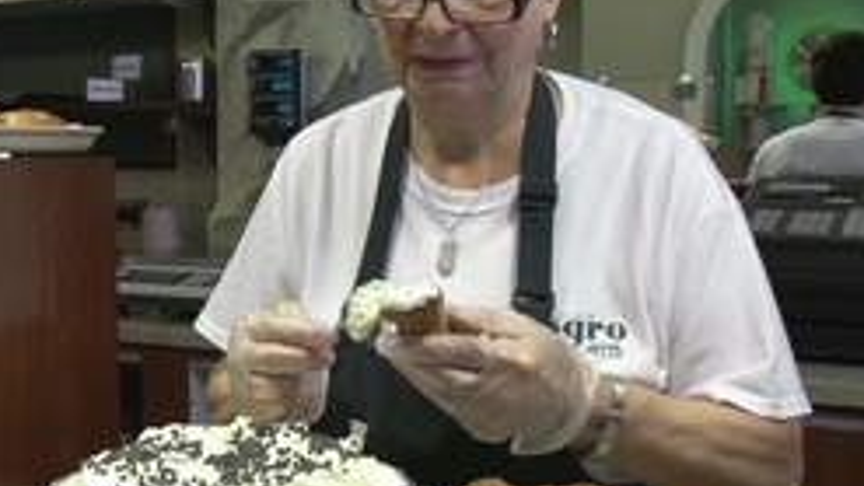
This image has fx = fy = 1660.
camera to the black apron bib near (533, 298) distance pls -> ~145.1 centimeters
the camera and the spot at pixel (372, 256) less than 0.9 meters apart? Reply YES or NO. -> NO
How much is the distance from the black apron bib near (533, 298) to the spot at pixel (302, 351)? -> ~24.4 centimeters
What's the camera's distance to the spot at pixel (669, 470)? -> ~135.2 centimeters
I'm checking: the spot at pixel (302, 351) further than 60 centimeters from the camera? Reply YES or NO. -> YES
